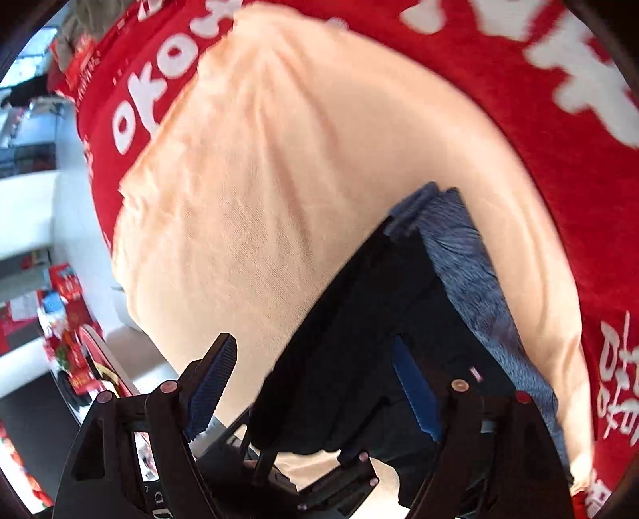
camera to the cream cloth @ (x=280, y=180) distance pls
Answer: about 19.6 cm
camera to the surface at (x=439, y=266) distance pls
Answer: about 15.7 cm
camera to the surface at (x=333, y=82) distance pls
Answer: about 16.7 cm
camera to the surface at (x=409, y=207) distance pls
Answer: about 16.2 cm
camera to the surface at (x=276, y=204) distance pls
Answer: about 20.1 cm
